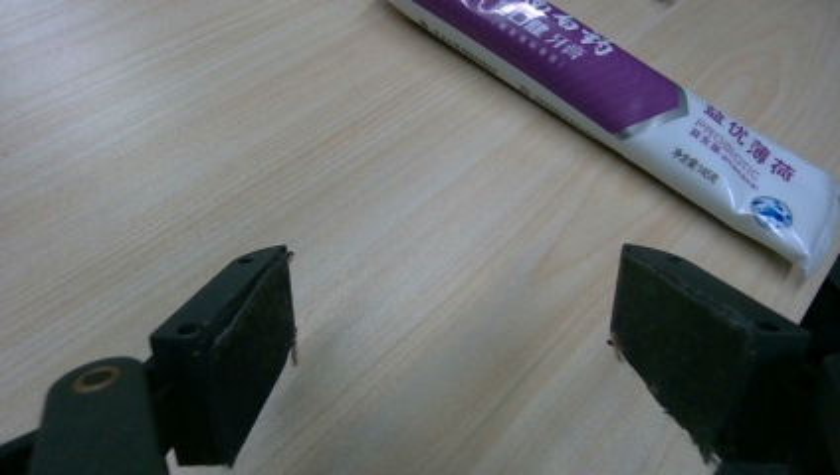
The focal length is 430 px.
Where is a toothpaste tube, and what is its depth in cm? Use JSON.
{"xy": [767, 192], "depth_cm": 14.3}
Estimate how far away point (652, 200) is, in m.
0.154
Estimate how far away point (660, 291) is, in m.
0.077
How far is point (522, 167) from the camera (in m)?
0.155
